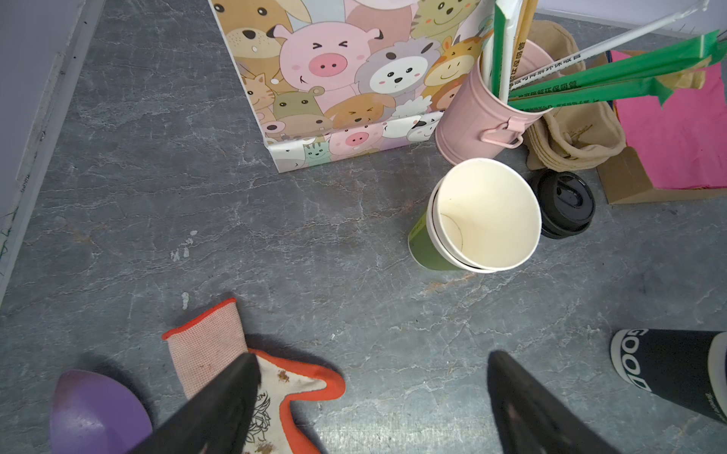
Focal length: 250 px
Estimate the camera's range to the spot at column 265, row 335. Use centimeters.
27.2
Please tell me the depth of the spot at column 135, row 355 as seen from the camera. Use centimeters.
25.2
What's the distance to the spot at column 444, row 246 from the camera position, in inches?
8.2
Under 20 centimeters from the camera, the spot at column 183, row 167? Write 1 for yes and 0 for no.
0
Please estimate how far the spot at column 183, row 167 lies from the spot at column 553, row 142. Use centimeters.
45.0
